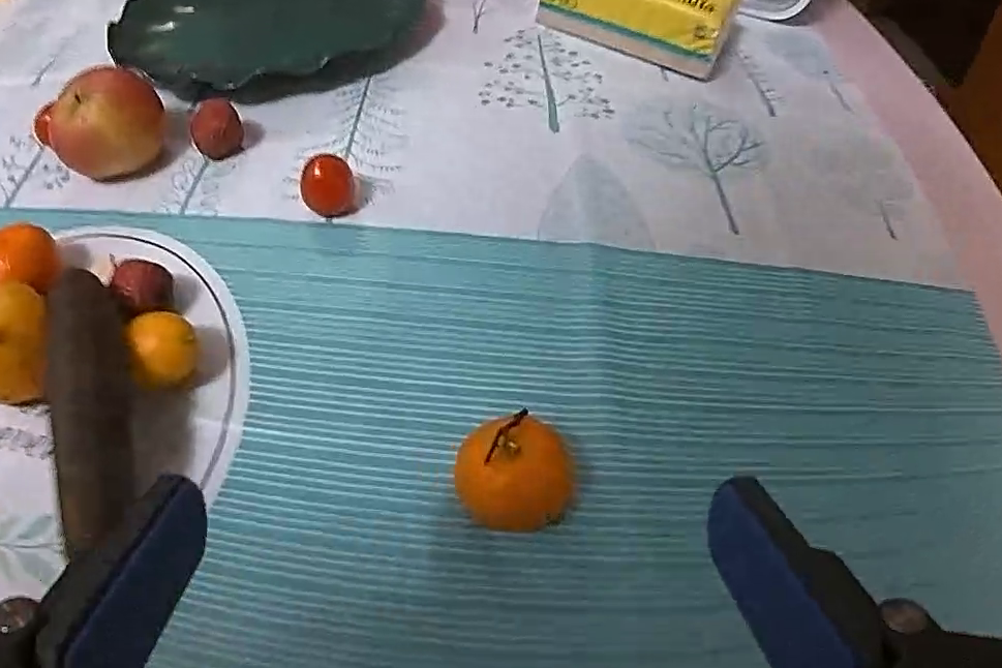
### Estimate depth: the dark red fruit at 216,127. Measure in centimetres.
The depth is 31.6 cm.

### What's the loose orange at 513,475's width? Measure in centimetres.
It measures about 4.0 cm.

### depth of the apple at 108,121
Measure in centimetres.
That's 28.6 cm.

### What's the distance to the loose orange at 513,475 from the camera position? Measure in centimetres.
19.6 cm.

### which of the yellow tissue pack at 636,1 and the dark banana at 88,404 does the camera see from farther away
The yellow tissue pack is more distant.

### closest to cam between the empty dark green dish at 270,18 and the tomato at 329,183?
It's the tomato.

